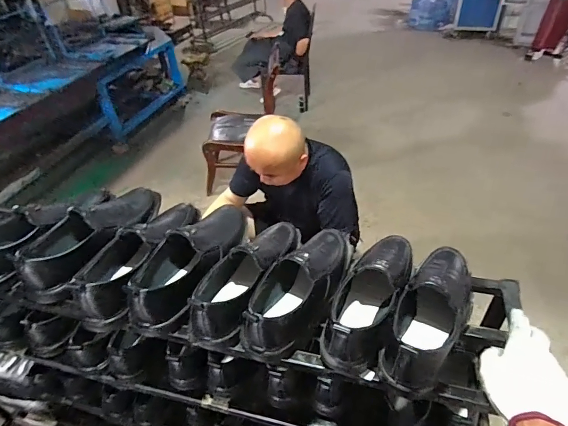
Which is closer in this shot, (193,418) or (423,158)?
(193,418)

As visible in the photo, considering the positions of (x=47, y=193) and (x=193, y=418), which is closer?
(x=193, y=418)

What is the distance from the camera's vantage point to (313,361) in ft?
1.766

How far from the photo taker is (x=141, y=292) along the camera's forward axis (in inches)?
21.84

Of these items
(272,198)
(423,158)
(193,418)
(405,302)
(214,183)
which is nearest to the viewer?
(405,302)

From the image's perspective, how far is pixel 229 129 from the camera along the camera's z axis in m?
2.527

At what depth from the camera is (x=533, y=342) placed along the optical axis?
488 millimetres

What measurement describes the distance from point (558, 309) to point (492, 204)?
2.469 feet

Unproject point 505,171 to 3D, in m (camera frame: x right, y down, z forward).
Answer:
(1.545, -0.290, 2.435)

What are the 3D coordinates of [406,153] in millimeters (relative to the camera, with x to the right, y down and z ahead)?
(963, -473, 2778)

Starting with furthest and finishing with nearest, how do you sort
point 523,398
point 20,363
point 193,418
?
point 20,363 > point 193,418 > point 523,398

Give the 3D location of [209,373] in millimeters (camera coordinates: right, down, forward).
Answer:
(-139, 302, 695)

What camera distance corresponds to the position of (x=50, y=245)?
691 millimetres

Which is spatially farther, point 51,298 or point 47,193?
point 47,193

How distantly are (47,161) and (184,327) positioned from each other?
2.354 meters

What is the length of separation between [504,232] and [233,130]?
197.8 cm

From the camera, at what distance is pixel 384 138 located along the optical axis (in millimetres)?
2790

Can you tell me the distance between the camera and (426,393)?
18.73 inches

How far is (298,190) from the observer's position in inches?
53.15

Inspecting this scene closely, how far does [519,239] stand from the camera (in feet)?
7.509

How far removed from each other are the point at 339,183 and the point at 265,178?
0.261 meters

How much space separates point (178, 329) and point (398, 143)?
255.8cm

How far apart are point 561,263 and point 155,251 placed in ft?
7.918
